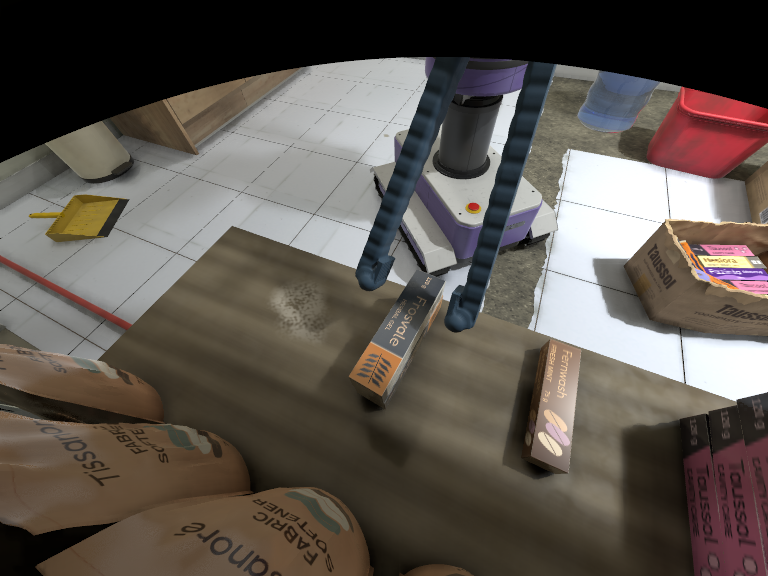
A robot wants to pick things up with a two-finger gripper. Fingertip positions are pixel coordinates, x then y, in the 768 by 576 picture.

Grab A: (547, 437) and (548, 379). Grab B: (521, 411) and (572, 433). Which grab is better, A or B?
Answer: B

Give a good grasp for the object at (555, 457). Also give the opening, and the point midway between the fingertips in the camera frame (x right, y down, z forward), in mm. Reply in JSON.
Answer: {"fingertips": [[519, 379], [580, 427]], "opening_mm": 80, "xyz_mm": [205, 143, 362]}

